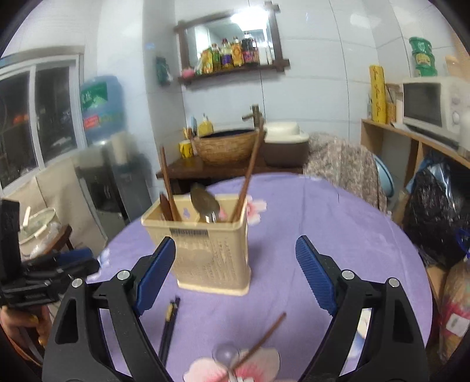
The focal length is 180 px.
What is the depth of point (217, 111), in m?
1.19
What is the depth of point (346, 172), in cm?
69.8
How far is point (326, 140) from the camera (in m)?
0.78
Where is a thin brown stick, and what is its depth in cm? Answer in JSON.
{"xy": [279, 320], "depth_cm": 20.8}
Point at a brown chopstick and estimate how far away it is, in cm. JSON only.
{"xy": [176, 218], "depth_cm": 28.0}
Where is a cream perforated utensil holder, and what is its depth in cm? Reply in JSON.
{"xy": [211, 261], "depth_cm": 23.3}
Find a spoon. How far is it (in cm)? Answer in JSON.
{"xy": [203, 200], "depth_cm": 24.2}
